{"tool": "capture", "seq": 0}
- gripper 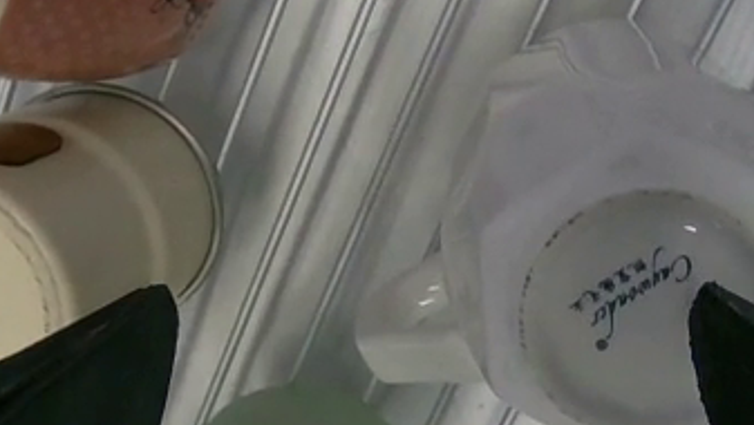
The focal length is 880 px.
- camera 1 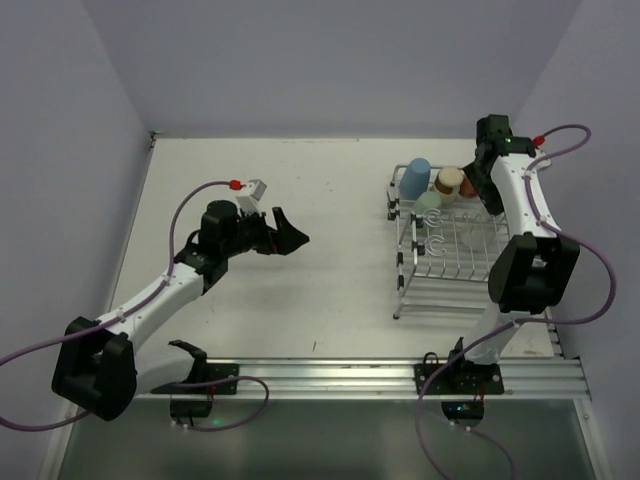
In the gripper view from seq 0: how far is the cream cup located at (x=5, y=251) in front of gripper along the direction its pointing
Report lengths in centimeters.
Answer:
2.9 centimeters
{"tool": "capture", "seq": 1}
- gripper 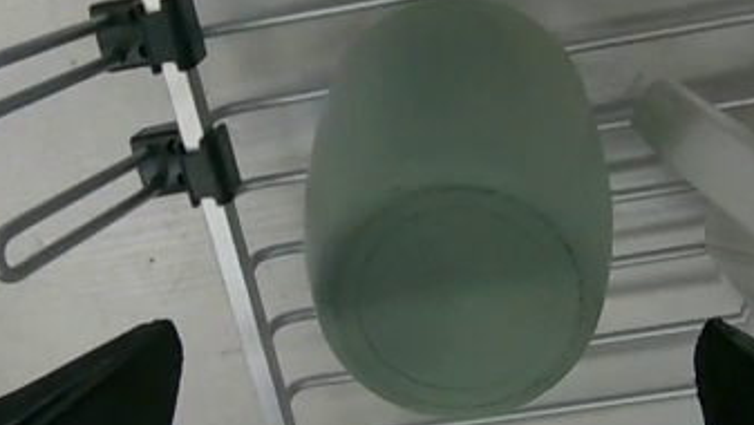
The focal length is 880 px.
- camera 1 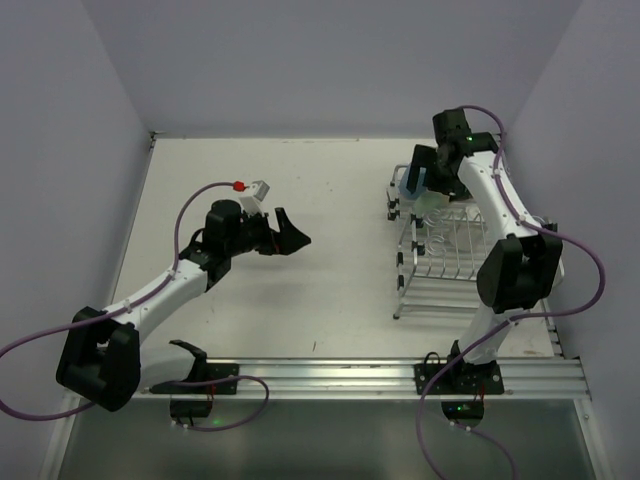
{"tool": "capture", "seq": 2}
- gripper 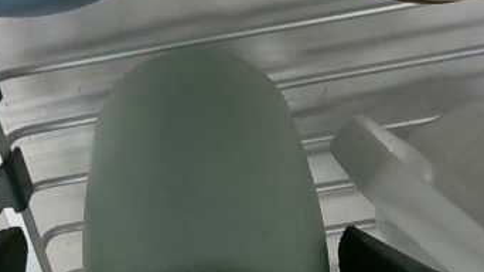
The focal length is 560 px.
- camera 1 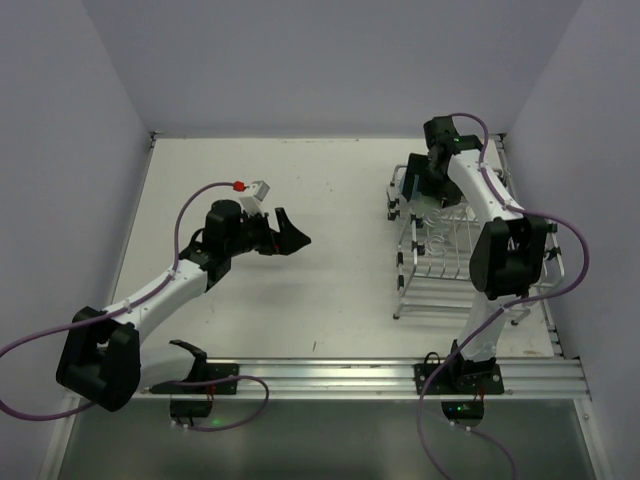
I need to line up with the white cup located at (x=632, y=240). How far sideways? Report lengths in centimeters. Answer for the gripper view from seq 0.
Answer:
right by 3.4 centimeters
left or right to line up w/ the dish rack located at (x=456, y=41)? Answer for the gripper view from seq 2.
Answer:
right
